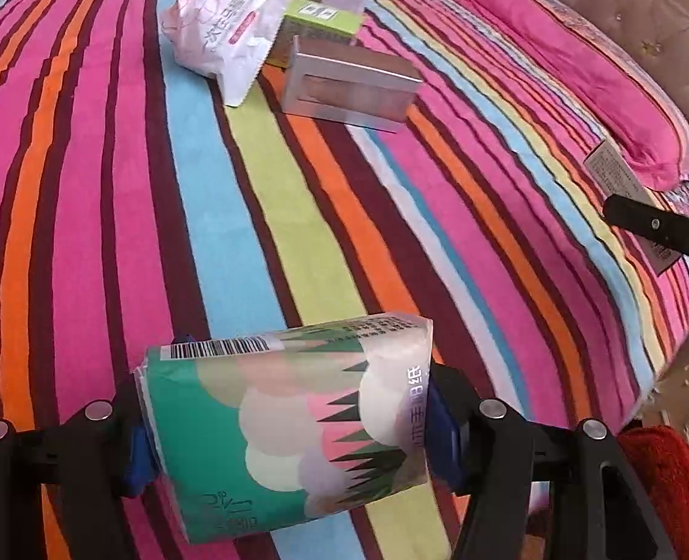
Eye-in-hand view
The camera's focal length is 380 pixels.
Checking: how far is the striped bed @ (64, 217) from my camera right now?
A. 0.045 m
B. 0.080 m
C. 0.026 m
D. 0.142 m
D
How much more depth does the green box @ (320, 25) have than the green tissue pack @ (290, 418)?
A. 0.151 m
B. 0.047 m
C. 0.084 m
A
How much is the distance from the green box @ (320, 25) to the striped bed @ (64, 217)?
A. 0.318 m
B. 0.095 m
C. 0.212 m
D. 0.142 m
C
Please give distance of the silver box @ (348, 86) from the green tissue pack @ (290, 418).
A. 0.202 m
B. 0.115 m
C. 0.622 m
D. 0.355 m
A
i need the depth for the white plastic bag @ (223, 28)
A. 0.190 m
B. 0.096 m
A
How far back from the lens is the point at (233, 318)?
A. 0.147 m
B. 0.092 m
A
